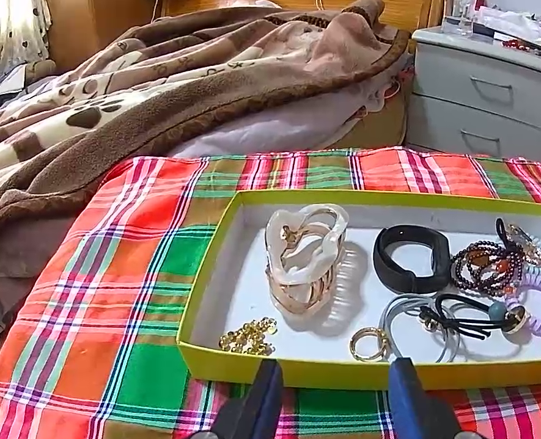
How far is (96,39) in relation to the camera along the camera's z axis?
161.1 cm

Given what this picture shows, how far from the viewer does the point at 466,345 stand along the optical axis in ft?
0.632

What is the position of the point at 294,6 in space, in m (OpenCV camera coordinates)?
(0.060, -0.870, 1.353)

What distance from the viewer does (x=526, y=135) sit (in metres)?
0.727

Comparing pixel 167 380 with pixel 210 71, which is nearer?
pixel 167 380

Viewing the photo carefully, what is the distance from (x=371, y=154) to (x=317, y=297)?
8.56 inches

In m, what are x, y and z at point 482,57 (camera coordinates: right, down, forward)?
(0.463, -0.396, 0.713)

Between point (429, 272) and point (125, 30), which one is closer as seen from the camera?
point (429, 272)

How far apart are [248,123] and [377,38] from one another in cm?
50.2

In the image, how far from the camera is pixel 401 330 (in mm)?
210

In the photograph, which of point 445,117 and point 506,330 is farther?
point 445,117

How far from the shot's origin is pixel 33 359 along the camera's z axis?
0.218m

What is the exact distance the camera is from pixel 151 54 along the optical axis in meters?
1.127

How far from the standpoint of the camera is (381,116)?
859mm

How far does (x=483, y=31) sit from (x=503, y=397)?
1005 millimetres

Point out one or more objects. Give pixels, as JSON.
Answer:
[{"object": "black band", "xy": [409, 259]}, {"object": "beaded bracelets", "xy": [486, 268]}, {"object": "black hair ties", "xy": [461, 317]}, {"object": "gold chain", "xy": [249, 335]}, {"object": "gold ring", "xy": [368, 342]}]

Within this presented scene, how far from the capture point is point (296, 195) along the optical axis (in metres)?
0.293

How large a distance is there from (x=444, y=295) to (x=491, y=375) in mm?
63
